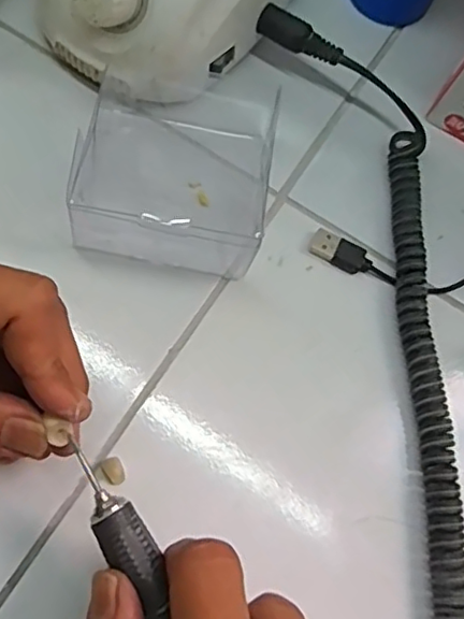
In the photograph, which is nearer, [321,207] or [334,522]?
[334,522]

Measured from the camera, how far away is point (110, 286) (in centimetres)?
28.3

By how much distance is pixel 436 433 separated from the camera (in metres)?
0.278

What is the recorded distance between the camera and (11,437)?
0.713 feet

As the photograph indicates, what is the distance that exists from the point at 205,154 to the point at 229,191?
24 millimetres

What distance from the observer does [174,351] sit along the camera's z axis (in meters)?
0.282

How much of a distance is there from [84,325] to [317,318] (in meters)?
0.108

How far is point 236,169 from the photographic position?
12.47 inches

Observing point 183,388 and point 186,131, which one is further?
point 186,131

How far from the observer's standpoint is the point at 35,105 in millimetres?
313

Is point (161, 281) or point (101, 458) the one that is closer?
point (101, 458)

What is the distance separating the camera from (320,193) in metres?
0.318

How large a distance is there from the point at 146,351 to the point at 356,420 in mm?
96

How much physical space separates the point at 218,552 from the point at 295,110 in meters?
0.226

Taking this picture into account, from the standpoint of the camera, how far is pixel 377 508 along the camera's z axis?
27.5cm

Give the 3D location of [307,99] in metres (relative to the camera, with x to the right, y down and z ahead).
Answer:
(0.041, -0.114, 0.336)

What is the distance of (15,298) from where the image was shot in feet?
0.641

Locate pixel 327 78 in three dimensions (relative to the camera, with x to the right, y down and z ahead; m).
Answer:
(0.052, -0.128, 0.343)

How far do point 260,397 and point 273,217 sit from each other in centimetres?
8.9

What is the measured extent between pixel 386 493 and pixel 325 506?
0.026 m

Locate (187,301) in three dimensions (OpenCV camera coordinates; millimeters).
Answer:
(-21, -4, 290)
